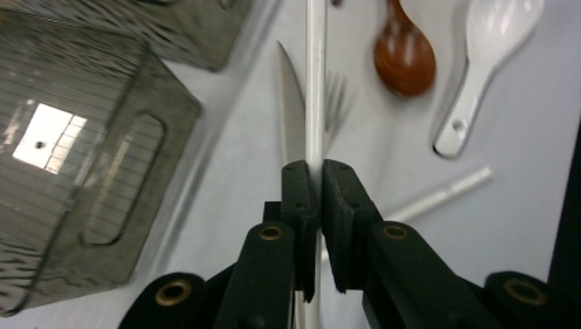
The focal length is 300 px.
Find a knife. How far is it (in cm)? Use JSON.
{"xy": [291, 106], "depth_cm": 21.4}
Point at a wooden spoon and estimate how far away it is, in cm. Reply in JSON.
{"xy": [404, 58], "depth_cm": 20.2}
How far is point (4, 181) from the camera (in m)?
0.25
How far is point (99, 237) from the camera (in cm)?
17.1
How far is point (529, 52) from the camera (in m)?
0.21
